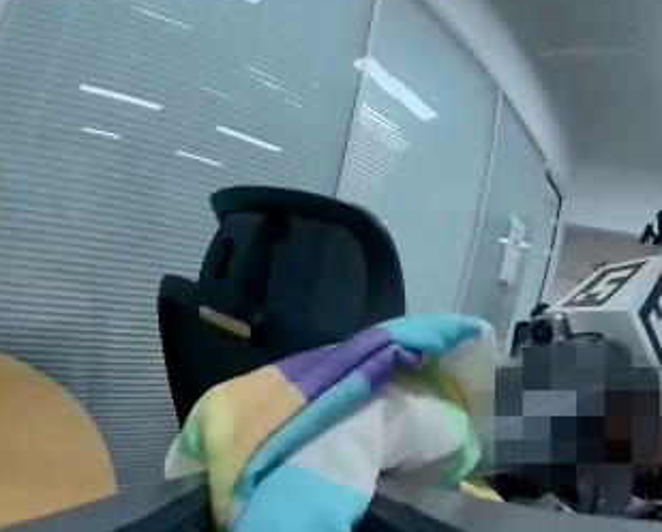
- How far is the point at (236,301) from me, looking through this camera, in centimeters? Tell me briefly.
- Its depth is about 33.5 cm.
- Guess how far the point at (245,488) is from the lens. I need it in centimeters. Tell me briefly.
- Close to 7.0 cm.
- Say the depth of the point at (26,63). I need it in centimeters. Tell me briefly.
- 49.8 cm, roughly.
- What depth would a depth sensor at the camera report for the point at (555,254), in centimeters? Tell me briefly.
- It's roughly 317.3 cm from the lens.
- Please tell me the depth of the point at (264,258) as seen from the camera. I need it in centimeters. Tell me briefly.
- Its depth is about 37.7 cm.
